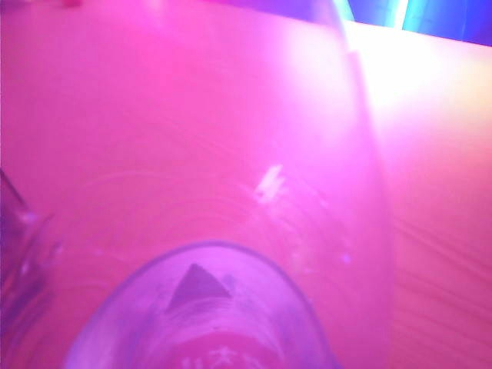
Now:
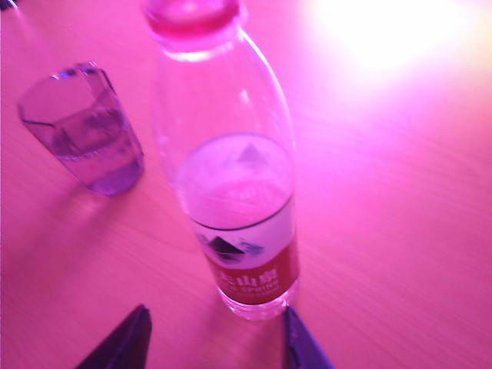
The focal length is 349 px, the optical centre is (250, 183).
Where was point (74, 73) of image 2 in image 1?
out of view
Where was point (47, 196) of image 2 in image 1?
out of view
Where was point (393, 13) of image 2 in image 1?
[395, 72]
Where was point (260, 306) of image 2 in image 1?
out of view
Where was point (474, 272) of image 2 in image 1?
out of view
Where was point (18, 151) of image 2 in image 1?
out of view
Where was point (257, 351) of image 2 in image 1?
out of view
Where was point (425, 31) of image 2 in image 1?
[438, 98]
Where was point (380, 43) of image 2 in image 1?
[383, 109]
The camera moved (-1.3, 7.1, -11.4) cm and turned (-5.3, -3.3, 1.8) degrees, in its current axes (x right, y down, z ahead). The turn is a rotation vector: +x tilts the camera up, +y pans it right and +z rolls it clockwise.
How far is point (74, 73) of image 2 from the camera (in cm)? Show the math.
Match in image 1: out of view, so can't triangulate
Estimated depth ~ 32.6 cm
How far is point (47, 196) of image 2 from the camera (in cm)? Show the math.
Match in image 1: out of view, so can't triangulate
Estimated depth ~ 37.1 cm
